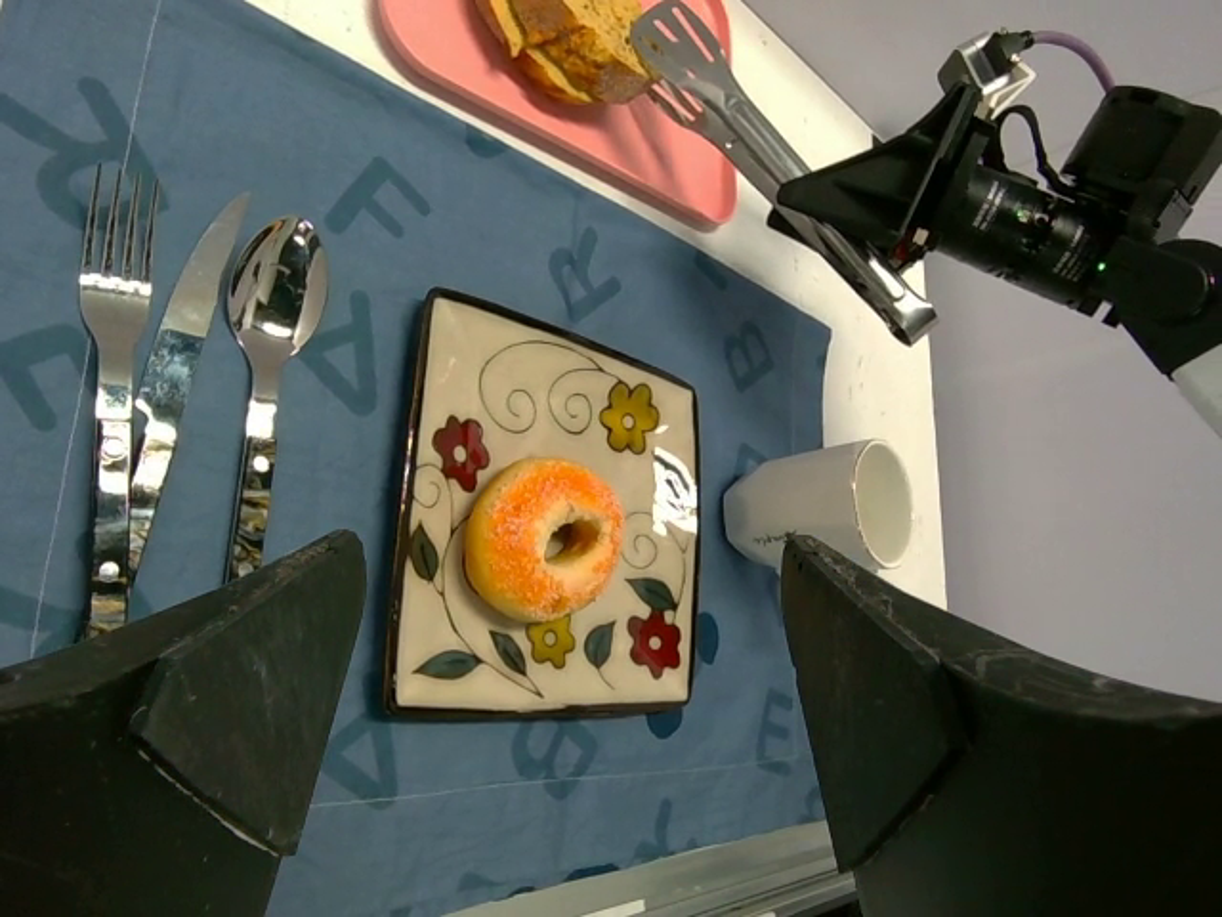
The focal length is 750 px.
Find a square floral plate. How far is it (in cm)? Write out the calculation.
Position in the image: (510, 386)
Opposite edges: (535, 712), (563, 331)
Size in pixels = √((563 - 535)² + (712 - 331)²) = 382 px
Physical size ≈ 21.2 cm
Depth = focal length × physical size / size in pixels = 750 × 21.2 / 382 = 41.6 cm
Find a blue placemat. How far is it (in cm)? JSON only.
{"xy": [434, 820], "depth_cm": 35.8}
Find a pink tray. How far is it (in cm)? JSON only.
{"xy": [634, 144], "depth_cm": 53.3}
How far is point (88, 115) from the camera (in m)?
0.30
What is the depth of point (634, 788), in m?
0.45
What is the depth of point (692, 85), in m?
0.47
